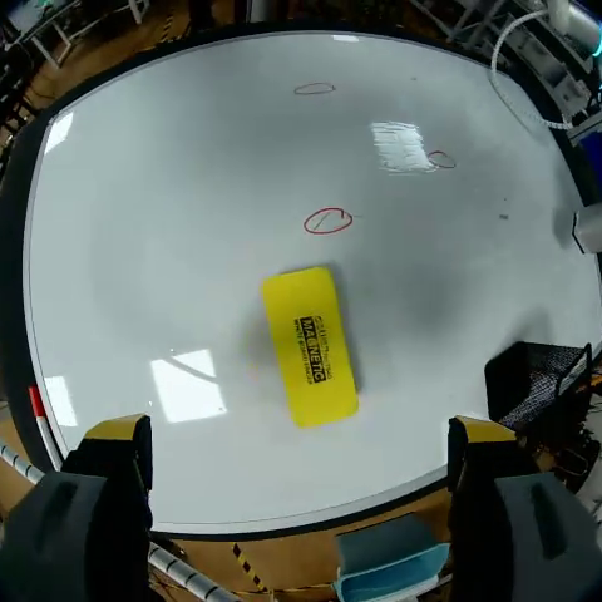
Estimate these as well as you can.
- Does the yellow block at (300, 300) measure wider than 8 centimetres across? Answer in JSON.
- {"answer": false}
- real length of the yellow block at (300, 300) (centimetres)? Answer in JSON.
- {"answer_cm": 10.6}
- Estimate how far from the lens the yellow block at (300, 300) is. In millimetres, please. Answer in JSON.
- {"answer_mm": 176}
